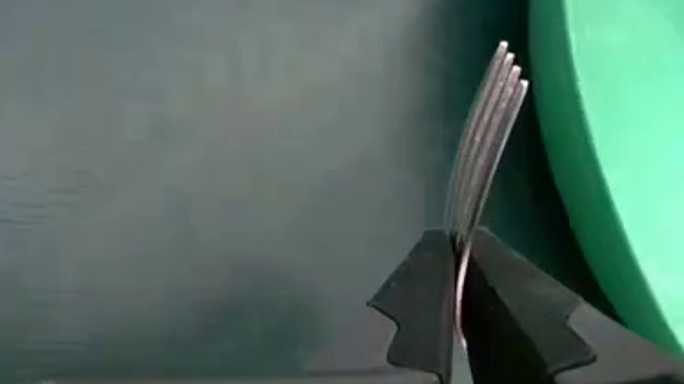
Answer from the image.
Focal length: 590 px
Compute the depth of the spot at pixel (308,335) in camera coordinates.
Approximately 5.6 inches.

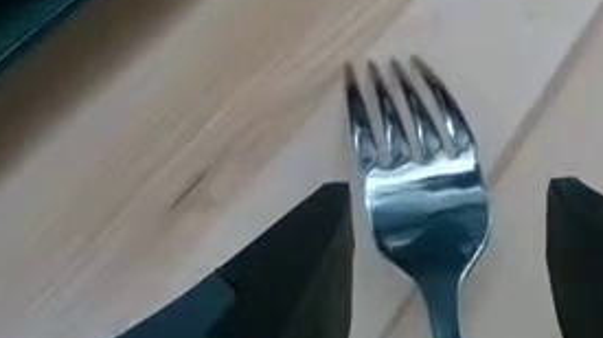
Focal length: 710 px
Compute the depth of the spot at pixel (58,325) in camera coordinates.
Approximately 6.2 inches.

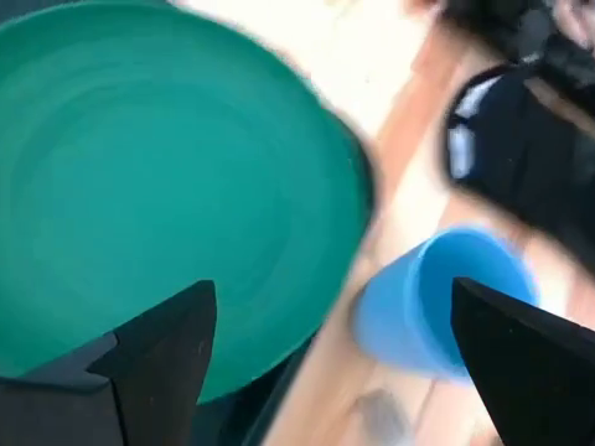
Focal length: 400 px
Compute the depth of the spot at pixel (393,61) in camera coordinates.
Approximately 15.0 inches.

